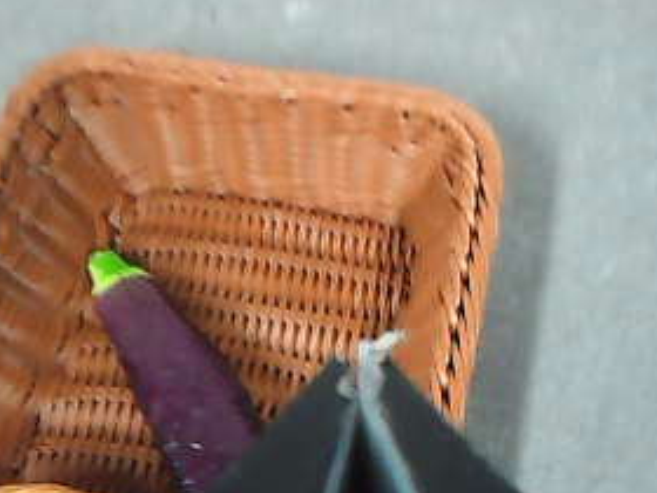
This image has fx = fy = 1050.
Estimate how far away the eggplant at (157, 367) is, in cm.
36.2
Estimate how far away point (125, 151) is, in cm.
43.4
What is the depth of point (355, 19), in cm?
49.2
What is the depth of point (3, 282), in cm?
39.0
